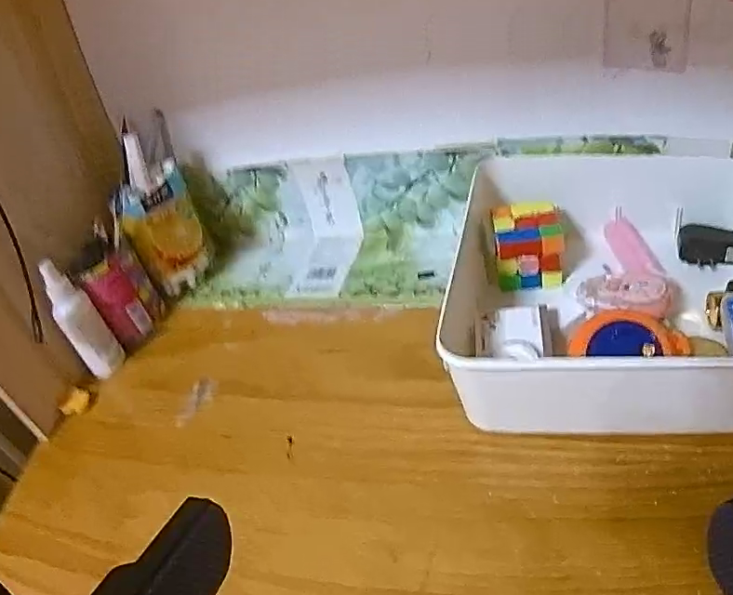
Does this frame include the wooden desk? Answer in JSON. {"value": true}
How far away does the spot at pixel (90, 107) sit from the point where this was shot? [centimeters] No need to be exact. Answer in JSON. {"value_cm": 55}
